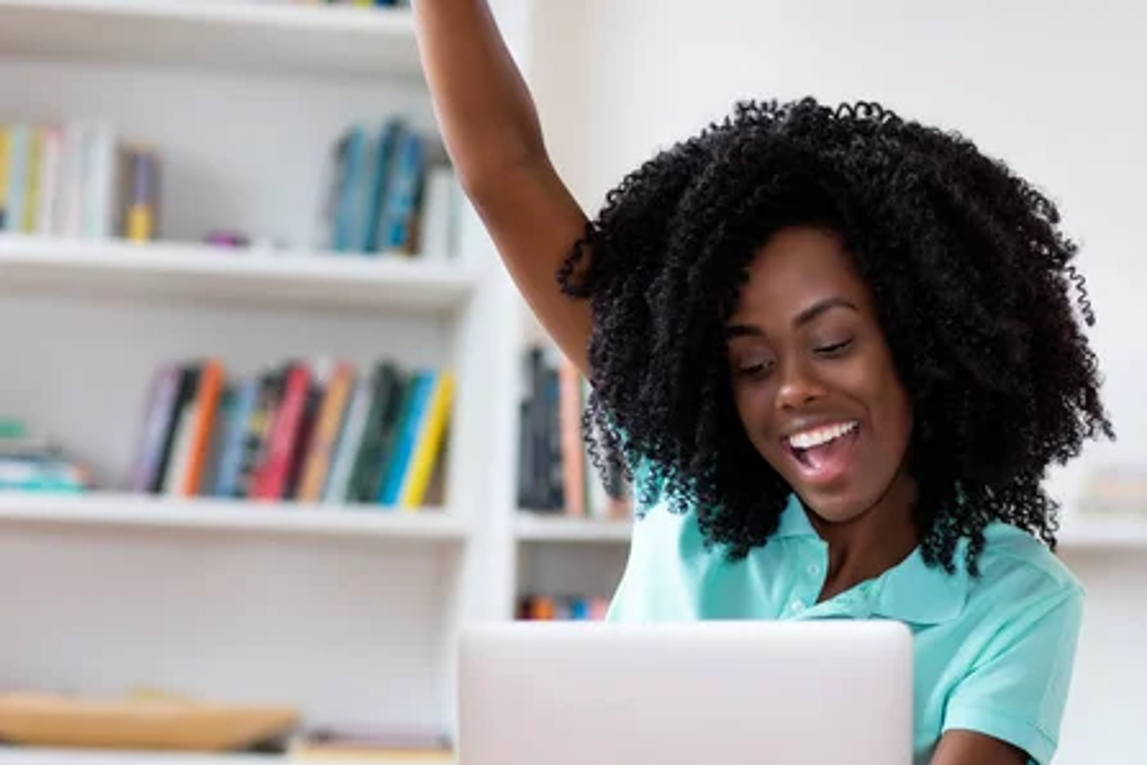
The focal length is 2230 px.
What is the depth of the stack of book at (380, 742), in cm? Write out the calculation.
Opposite edges: (289, 743), (452, 746)
True span ≈ 22.6 cm
Span in the image = √((452 − 289)² + (746 − 743)²) = 163 px
Depth = focal length × true span ÷ span in the image = 2230 × 22.6 ÷ 163 = 309.2 cm
